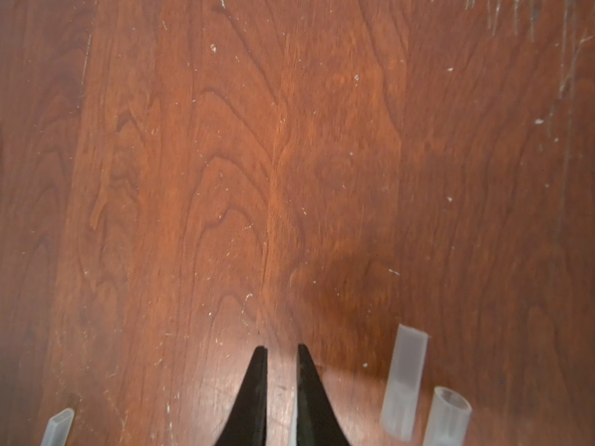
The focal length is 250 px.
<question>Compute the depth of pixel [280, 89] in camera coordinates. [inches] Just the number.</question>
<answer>5.5</answer>
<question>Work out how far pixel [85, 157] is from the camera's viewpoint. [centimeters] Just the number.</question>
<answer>16.3</answer>
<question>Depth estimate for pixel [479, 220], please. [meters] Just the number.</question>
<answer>0.117</answer>
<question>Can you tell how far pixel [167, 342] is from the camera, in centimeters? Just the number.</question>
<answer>14.0</answer>
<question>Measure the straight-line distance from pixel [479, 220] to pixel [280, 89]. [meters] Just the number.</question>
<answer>0.116</answer>
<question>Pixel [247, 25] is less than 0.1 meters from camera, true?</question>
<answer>no</answer>
